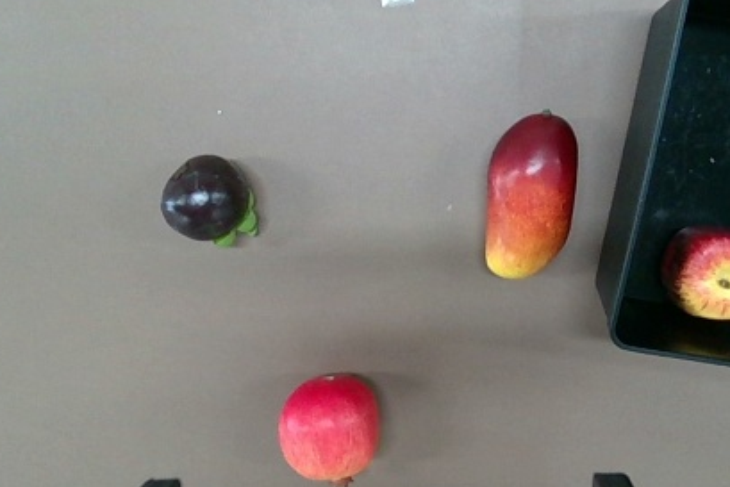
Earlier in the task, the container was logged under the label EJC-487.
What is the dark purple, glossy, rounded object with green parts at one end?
It appears to be a mangosteen or a small round eggplant, possibly an imitation one.
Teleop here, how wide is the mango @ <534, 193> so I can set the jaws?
That'd be about 0.060m.
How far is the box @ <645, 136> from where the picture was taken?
That's 0.448m.
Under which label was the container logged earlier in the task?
The container was logged under the label EJC-487.
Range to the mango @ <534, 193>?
Depth: 0.474m.
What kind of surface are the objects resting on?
The objects are resting on a plain, greyish-brown flat surface.
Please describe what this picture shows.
The picture shows several pieces of produce on a plain flat surface, with a dark open container at the right edge holding a red and yellow fruit.
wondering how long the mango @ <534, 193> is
Maybe 0.115m.
